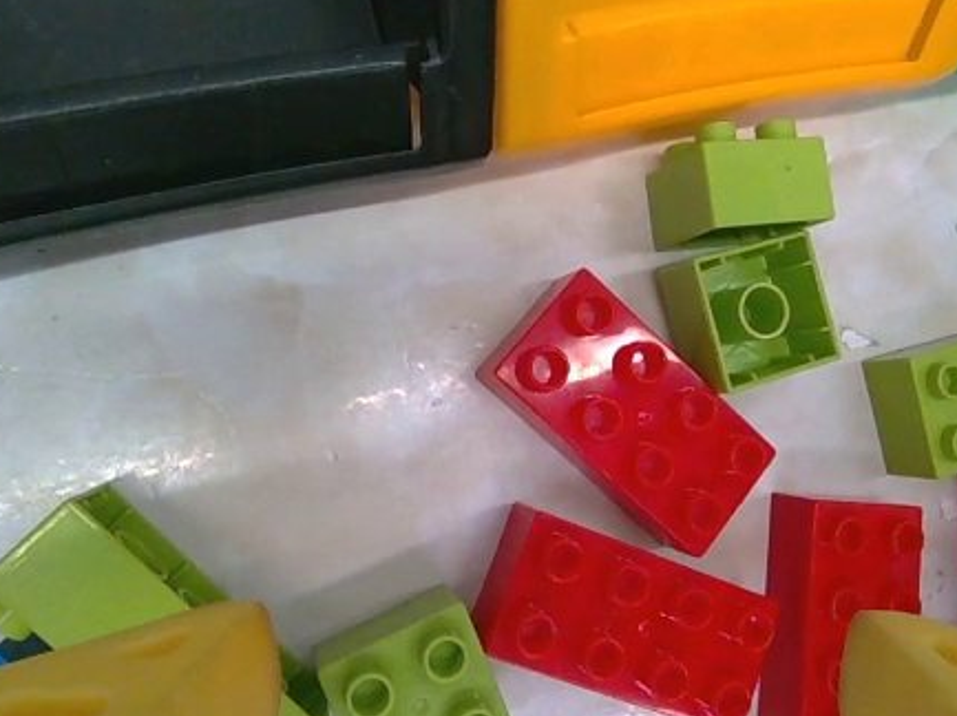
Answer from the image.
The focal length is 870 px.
Let me know the depth of the orange plastic bin at 745,29.
(A) 0.182 metres (B) 0.299 metres (C) 0.111 metres
-> (A) 0.182 metres
Give me the side offset to the orange plastic bin at 745,29, measured from the fingertips.
(A) 0.039 metres to the left (B) 0.039 metres to the right
-> (B) 0.039 metres to the right
